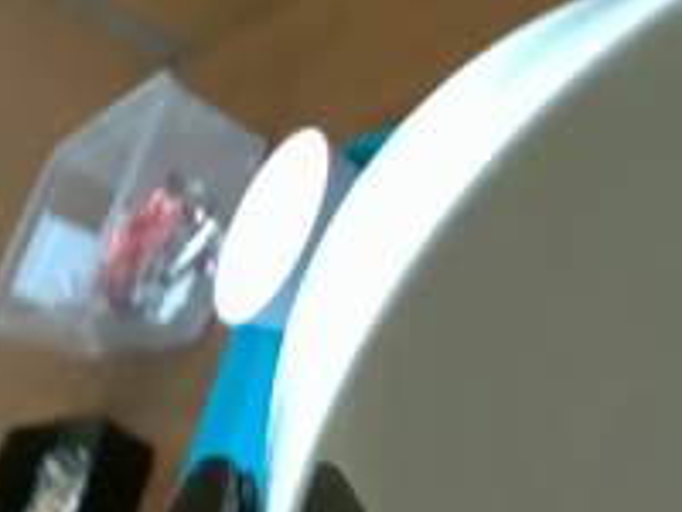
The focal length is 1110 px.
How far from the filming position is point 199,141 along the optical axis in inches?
31.17

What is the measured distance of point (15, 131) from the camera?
116.9 centimetres

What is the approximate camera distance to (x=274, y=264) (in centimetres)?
61.2

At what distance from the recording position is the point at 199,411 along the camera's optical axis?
2.429ft

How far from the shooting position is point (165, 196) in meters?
0.820

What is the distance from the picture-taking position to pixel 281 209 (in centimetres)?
64.5

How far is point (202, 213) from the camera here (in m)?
0.817

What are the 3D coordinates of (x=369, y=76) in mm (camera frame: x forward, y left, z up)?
(733, -18, 120)

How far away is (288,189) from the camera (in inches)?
25.46

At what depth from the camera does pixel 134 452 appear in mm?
779
